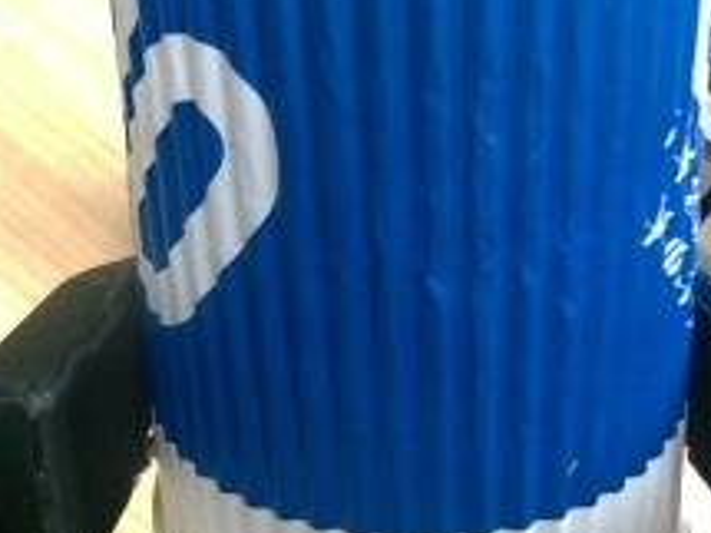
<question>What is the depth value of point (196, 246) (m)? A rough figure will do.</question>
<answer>0.07m</answer>
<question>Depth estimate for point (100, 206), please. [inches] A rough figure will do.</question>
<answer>10in</answer>
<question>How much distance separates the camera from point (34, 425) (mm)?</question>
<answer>63mm</answer>
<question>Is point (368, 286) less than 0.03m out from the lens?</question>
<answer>no</answer>
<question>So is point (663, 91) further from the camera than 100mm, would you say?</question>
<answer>no</answer>
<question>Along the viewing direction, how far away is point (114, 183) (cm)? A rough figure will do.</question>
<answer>28cm</answer>
